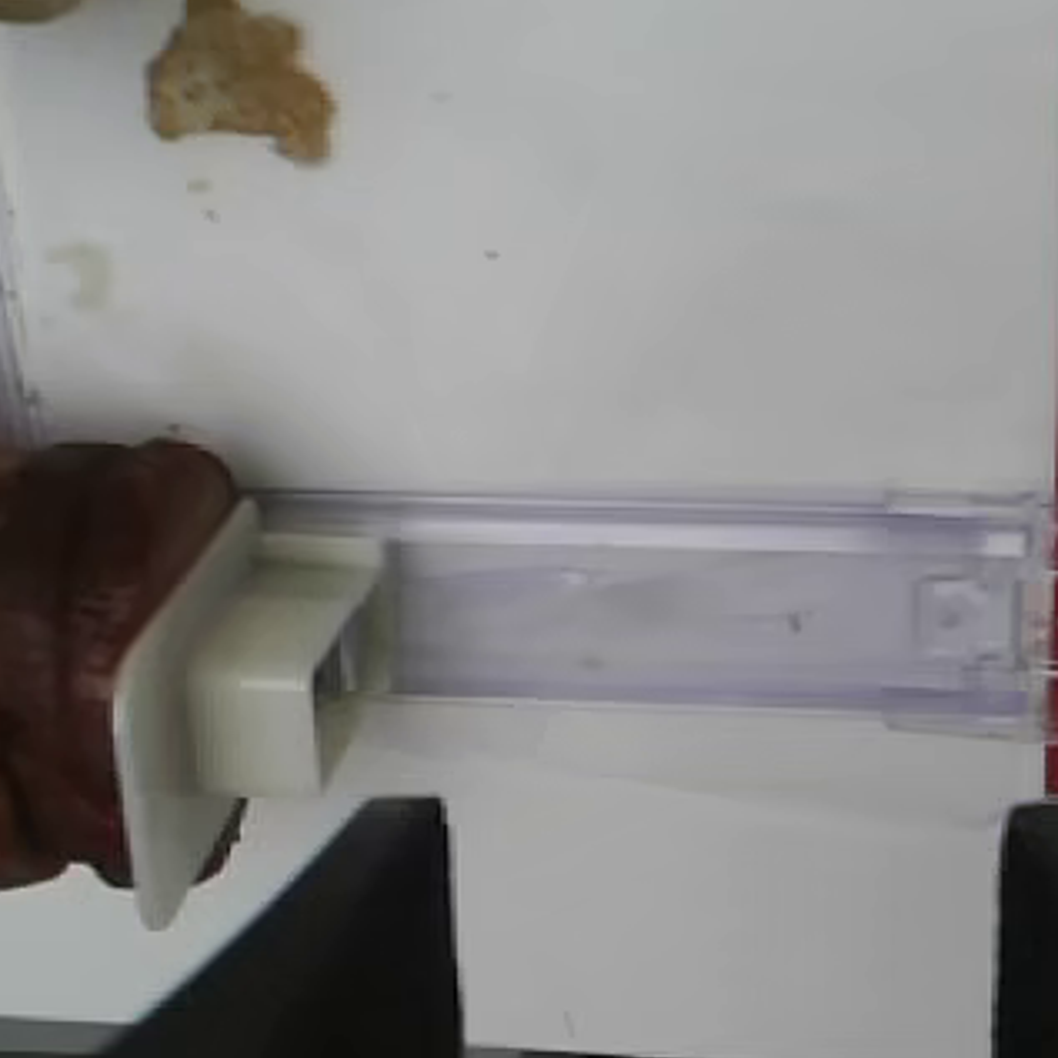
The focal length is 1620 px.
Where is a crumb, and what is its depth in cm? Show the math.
Pixel: (228, 78)
Endpoints: (160, 60), (324, 89)
Size in pixels = sqrt((324 - 160)**2 + (89 - 60)**2) = 167 px
Physical size ~ 2.3 cm
Depth = focal length * physical size / size in pixels = 1620 * 2.3 / 167 = 22.3 cm
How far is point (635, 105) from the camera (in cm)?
22.0
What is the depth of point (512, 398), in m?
0.237
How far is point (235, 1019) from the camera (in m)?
0.086
